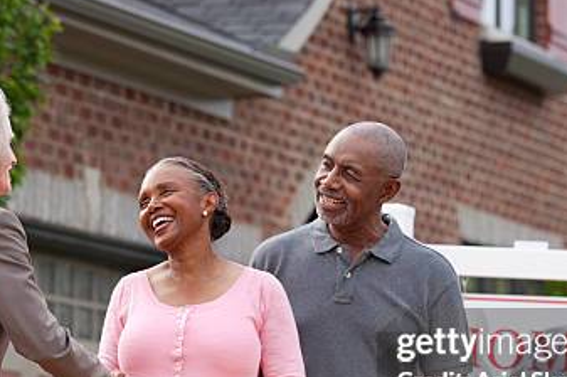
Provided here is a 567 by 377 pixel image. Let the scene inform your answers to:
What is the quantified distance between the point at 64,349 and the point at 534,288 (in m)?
11.5

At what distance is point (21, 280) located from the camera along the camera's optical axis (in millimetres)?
5403

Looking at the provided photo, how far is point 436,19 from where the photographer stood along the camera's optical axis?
16.1 m

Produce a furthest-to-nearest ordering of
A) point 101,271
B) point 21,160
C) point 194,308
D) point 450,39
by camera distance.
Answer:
point 450,39 > point 101,271 > point 21,160 > point 194,308

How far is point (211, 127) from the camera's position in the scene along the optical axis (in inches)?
532

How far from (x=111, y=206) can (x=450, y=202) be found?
401cm

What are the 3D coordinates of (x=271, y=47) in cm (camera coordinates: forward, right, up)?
(1347, -7, 78)

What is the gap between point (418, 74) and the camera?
15.7 m

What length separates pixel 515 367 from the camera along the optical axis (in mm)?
7594

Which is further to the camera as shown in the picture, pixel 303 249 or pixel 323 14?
pixel 323 14

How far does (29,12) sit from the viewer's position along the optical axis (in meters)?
10.1

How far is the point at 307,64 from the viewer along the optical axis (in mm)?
14333

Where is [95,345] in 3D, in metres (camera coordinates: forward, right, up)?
(12.72, -1.00, -0.83)

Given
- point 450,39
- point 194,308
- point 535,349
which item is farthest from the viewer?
point 450,39

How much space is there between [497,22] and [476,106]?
40.8 inches

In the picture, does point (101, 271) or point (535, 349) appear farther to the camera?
point (101, 271)

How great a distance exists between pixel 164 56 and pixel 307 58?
2070 millimetres

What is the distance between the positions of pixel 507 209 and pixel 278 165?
129 inches

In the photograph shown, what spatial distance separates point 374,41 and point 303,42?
0.92 m

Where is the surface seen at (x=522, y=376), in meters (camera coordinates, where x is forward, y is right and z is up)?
(7.61, 0.76, -0.59)

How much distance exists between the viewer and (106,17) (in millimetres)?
11741

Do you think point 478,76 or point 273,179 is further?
point 478,76

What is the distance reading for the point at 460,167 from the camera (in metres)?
16.3
